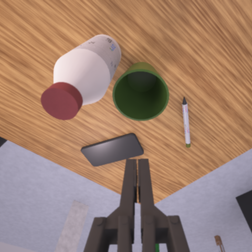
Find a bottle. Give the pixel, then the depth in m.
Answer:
(82, 76), 0.160 m

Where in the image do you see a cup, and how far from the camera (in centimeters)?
[140, 93], 31.7 centimeters

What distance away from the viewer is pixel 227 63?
10.85 inches

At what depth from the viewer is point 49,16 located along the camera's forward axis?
0.269 metres

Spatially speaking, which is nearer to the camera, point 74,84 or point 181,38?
point 74,84

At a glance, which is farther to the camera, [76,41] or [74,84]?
[76,41]

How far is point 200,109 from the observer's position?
1.091ft

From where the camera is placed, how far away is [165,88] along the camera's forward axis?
0.236 meters

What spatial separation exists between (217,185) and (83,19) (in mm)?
2226

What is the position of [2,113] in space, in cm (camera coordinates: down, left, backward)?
(-2.8, 26.4, -38.9)

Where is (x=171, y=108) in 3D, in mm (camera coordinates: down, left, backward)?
(-35, -96, -339)

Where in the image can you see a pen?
(186, 123)

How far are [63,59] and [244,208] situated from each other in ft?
8.207

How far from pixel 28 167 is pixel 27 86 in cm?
200.3

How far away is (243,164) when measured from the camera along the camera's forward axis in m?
1.696

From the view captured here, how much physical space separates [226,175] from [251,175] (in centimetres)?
28.1

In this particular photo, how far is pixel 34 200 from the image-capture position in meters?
2.465

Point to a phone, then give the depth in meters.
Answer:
(113, 150), 0.413 meters

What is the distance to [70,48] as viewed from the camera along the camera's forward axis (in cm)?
29.3

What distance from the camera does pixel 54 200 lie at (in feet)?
7.936
